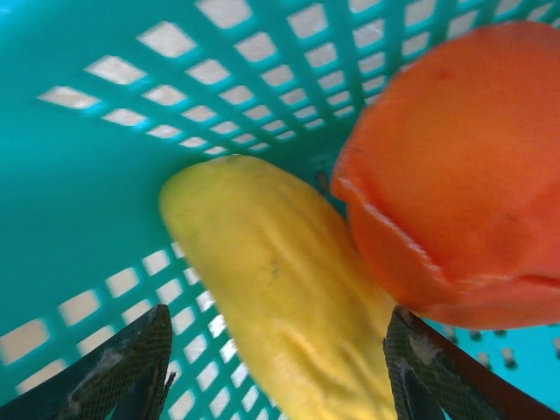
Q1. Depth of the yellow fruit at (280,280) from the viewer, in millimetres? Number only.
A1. 103

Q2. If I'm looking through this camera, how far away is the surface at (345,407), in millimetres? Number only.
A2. 97

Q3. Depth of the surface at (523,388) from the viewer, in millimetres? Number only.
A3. 140

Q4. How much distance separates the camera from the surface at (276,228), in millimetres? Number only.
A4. 106

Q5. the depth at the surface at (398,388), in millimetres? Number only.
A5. 81

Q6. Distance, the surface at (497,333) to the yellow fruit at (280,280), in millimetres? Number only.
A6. 98

